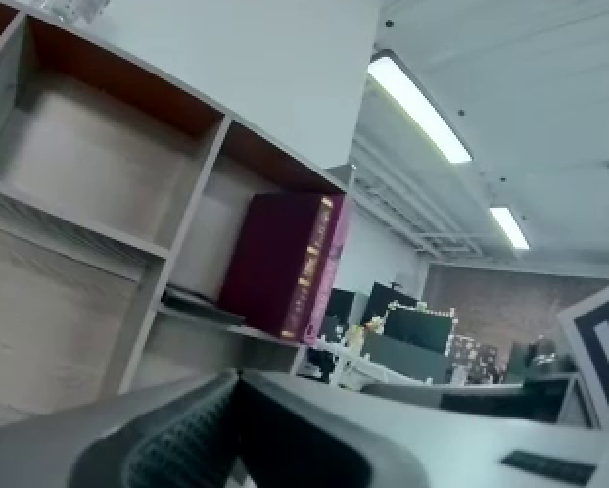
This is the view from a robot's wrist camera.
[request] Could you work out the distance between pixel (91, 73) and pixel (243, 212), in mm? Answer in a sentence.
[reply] The Euclidean distance from pixel (91, 73) to pixel (243, 212) measures 349 millimetres.
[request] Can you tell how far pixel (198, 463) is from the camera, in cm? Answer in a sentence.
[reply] From the viewpoint of this photo, pixel (198, 463) is 7.7 centimetres away.
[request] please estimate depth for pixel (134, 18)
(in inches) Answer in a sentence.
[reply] Looking through the camera, pixel (134, 18) is about 14.9 inches away.
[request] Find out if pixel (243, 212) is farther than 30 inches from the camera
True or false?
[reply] false
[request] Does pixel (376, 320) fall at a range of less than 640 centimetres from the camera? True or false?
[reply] true
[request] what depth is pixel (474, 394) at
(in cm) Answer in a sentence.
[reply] In this image, the depth of pixel (474, 394) is roughly 14.5 centimetres.
